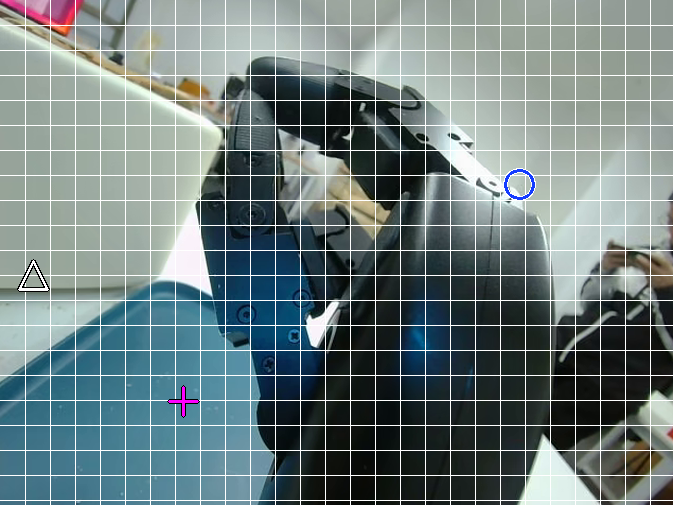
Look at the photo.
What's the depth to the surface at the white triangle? Around 209 millimeters
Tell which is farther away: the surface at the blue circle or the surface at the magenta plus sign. The surface at the blue circle
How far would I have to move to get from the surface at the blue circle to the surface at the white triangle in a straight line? Around 4007 millimeters
